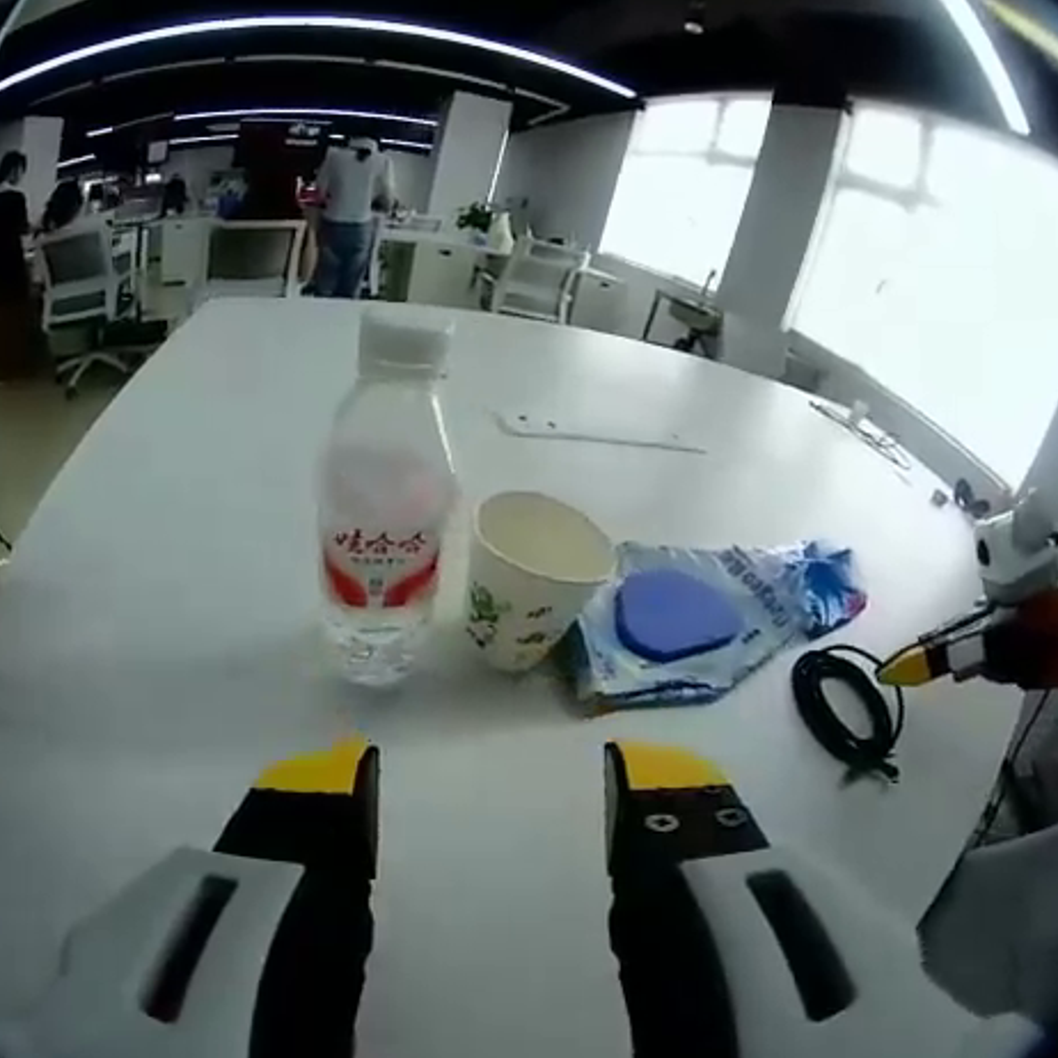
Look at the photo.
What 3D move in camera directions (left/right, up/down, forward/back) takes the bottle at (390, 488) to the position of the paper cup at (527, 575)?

Right 4.9 cm, then down 3.3 cm, then forward 5.1 cm.

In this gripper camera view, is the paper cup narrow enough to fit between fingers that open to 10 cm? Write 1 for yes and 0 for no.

1

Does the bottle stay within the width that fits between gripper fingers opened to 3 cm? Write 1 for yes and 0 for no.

0

